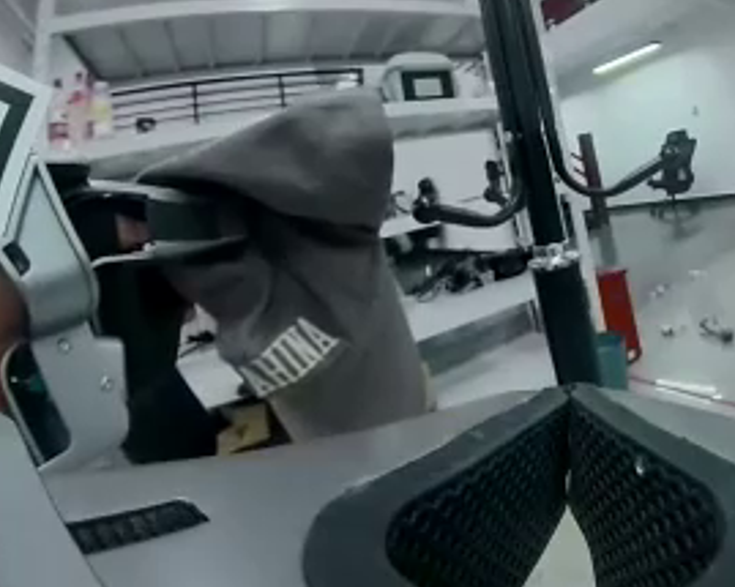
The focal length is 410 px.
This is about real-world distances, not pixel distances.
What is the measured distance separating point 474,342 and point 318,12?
1763mm

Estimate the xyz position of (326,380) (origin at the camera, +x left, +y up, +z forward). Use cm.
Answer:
(2.3, -4.8, 24.7)

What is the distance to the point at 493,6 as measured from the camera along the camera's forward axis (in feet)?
1.020

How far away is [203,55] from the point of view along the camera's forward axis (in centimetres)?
158.8

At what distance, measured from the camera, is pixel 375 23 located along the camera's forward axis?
57.54 inches

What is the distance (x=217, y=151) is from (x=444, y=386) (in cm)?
190.7

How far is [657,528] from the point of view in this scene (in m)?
0.070

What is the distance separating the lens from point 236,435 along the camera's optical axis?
1.510 m

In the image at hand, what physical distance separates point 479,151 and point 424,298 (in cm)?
308.8

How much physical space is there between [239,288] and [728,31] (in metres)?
4.900

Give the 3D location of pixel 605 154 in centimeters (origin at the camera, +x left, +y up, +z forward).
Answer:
(-292.0, 173.3, 441.8)

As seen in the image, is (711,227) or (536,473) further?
(711,227)

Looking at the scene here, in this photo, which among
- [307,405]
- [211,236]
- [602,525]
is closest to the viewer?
[602,525]

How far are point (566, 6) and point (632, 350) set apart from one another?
443.4 cm

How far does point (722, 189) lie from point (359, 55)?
13.481 ft

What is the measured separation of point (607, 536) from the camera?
0.089 m

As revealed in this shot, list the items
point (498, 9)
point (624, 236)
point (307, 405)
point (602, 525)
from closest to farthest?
point (602, 525)
point (307, 405)
point (498, 9)
point (624, 236)

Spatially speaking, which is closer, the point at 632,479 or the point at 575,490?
the point at 632,479

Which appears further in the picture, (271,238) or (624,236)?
(624,236)

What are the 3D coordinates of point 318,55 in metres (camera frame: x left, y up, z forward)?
(0.290, 1.022, 1.755)

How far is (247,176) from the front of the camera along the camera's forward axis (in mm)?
208

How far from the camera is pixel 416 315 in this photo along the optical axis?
1743 millimetres

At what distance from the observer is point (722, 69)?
105.56 inches
